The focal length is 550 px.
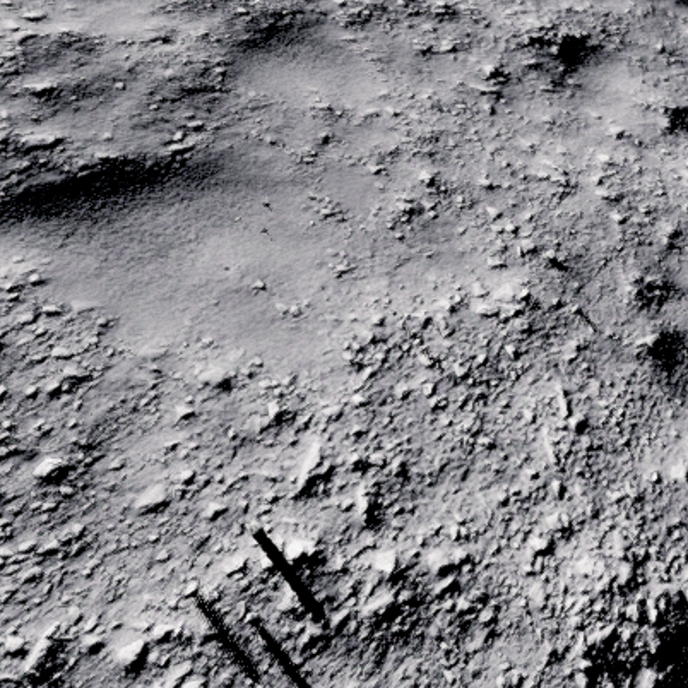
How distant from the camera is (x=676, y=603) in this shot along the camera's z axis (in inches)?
71.3

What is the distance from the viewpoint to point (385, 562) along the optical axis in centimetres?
186

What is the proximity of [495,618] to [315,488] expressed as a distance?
0.76 meters

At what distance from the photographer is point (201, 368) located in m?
2.24

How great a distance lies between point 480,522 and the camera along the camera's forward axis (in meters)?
1.95

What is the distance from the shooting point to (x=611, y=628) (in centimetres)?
176

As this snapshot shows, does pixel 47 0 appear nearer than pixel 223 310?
No

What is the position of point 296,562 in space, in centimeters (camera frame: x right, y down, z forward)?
(-15, 73, 185)

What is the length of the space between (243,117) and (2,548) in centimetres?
235

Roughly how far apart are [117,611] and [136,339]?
100 centimetres

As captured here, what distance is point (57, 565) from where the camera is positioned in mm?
1816

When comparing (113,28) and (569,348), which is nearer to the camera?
(569,348)

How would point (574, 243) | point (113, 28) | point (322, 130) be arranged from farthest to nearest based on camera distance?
point (113, 28), point (322, 130), point (574, 243)

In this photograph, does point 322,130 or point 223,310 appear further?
point 322,130

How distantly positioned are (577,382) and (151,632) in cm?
186

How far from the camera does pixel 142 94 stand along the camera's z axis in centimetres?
314

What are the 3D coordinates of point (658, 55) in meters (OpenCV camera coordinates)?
(2.54, -2.32, 4.19)

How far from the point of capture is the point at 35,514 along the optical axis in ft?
6.23

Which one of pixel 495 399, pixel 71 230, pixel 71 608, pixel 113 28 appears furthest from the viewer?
pixel 113 28

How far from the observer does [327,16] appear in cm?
386

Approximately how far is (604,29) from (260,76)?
2.95 m

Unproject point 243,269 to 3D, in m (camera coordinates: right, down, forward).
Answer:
(-0.43, -0.33, 2.54)

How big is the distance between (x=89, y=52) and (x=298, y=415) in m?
2.55
